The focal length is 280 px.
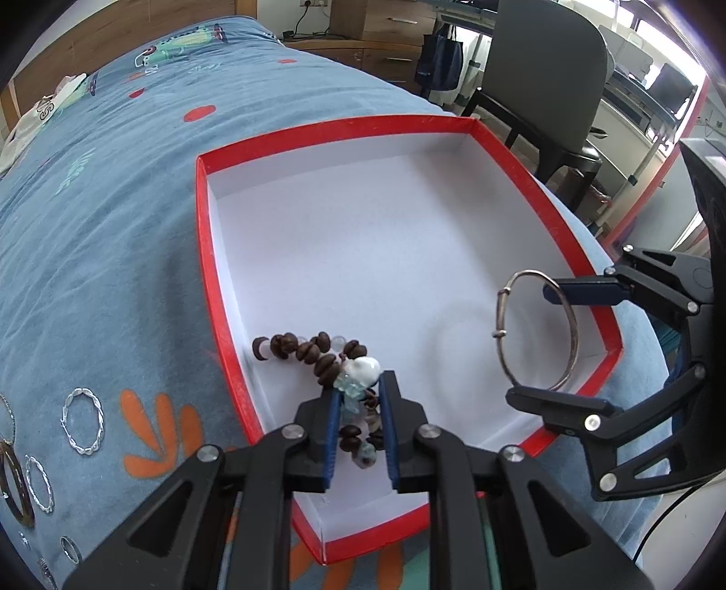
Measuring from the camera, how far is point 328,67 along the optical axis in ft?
1.214

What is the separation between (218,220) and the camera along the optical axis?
148 mm

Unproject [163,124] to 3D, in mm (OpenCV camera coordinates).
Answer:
(-246, -228, 228)

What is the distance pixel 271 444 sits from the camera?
69 millimetres

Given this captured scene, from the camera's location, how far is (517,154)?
1276 mm

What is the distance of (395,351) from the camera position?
0.131 m

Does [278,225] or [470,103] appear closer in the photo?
[278,225]

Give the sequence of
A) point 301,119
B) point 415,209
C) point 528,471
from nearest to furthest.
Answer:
point 528,471, point 415,209, point 301,119

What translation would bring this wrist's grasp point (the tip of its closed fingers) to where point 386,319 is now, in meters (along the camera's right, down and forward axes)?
(0.013, -0.028, 0.008)

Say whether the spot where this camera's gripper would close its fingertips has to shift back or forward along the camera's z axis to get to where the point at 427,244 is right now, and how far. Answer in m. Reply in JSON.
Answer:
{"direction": "forward", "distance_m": 0.033}

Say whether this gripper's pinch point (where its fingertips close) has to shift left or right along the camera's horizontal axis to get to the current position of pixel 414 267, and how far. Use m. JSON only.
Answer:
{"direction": "right", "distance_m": 0.031}

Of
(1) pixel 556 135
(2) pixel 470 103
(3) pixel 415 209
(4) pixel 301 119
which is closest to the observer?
(3) pixel 415 209

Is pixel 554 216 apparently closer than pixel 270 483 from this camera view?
No

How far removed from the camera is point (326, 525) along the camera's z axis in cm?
8.9

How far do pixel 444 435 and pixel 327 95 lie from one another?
34.9 cm

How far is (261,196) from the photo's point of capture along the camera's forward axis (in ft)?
0.544

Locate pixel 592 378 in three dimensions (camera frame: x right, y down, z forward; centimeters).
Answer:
(13.9, 4.3, 11.9)

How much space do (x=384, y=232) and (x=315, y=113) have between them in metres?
0.173

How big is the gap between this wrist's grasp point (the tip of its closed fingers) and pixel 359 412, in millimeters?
23

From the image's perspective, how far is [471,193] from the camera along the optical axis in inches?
7.48

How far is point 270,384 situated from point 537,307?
0.161m

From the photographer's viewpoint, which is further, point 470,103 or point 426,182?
point 470,103

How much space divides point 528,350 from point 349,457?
11.4cm

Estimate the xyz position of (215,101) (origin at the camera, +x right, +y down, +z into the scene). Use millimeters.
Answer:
(-191, -271, 258)

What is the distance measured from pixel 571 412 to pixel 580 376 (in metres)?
0.062

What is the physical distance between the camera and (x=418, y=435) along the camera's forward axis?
2.93 inches
